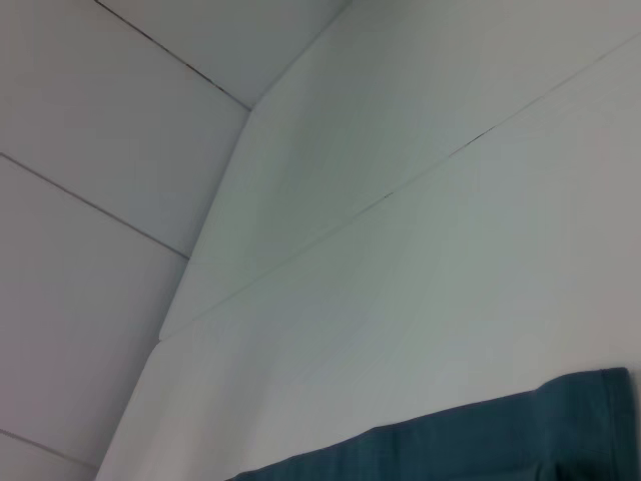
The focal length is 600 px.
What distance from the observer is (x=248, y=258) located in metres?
0.849

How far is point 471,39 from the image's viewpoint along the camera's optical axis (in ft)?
2.038

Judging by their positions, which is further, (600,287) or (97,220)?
(97,220)

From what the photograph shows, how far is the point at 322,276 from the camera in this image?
0.623 meters

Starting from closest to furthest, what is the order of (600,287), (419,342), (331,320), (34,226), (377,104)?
1. (600,287)
2. (419,342)
3. (331,320)
4. (377,104)
5. (34,226)

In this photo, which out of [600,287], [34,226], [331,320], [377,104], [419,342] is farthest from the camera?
[34,226]

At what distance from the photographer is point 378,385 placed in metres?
0.448

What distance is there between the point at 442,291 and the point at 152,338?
75.2 cm

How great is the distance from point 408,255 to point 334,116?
40.4cm

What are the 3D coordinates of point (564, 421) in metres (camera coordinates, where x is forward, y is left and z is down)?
(0.288, -0.112, 0.084)

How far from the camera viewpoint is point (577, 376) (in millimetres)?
295

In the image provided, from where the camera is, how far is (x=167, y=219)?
1.146 metres

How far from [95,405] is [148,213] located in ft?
1.139

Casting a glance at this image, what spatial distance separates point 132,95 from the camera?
1.163 meters

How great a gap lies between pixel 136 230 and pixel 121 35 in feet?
1.271

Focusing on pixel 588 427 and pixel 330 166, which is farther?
pixel 330 166

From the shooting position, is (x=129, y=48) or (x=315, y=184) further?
(x=129, y=48)

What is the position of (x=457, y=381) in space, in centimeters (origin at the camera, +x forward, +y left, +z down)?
(38.2, -8.2, 8.7)

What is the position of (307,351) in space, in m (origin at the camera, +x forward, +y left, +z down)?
(0.565, 0.017, 0.101)

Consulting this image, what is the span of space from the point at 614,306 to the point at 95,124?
1002 millimetres

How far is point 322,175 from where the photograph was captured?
77.5cm

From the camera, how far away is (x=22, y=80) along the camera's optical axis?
1.045 meters

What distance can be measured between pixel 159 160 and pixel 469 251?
2.804 feet
